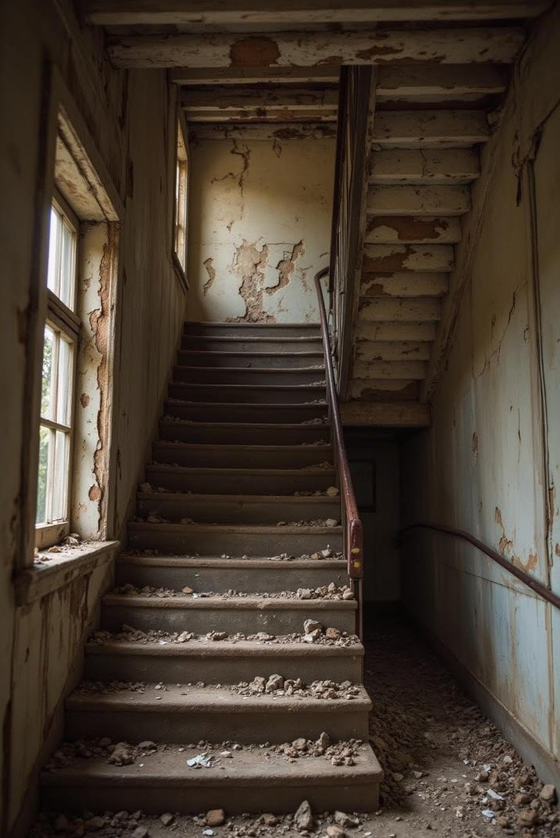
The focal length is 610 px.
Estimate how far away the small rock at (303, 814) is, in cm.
229.8
